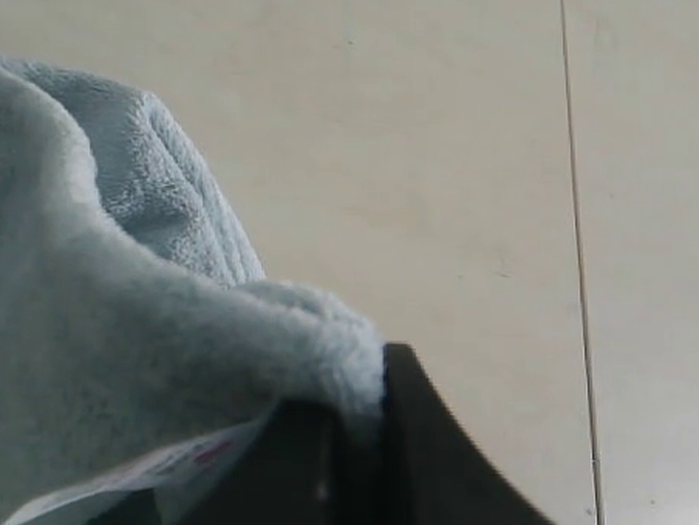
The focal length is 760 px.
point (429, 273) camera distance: 42 cm.
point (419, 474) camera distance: 8 cm.
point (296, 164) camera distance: 39 cm.
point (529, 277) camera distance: 46 cm.
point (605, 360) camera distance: 48 cm.
